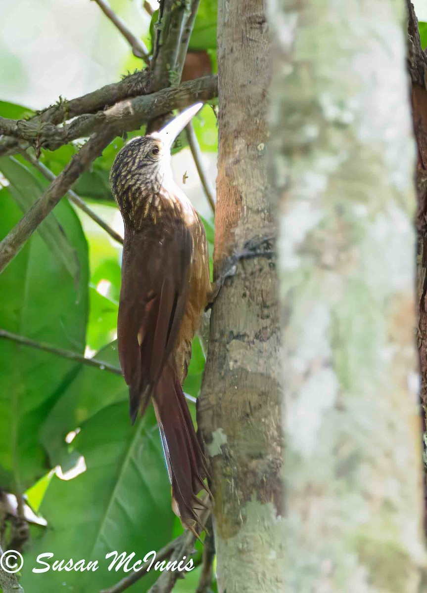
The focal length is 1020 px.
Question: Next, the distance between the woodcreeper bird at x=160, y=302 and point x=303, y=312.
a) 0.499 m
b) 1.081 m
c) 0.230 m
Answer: c

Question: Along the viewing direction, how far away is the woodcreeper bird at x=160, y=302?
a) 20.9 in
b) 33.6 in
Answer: a

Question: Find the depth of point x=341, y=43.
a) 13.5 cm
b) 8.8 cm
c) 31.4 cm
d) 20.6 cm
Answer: c

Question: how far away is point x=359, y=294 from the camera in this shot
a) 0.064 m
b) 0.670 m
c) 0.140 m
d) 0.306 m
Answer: d

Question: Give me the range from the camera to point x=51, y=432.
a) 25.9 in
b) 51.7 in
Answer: a

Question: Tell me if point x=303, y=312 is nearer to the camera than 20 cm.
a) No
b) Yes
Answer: a

